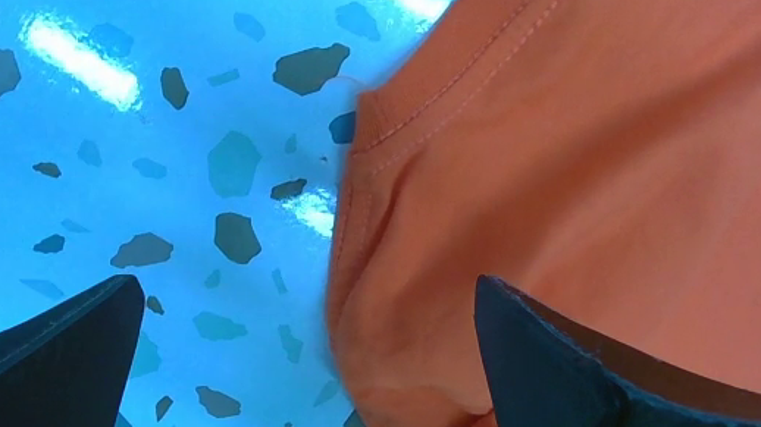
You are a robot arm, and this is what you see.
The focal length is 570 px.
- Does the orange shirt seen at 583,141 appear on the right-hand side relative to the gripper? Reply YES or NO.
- YES
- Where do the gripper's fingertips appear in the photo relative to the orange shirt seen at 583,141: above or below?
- below
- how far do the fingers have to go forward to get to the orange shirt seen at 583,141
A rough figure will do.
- 8 centimetres
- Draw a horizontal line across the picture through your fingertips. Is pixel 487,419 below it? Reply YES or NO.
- YES
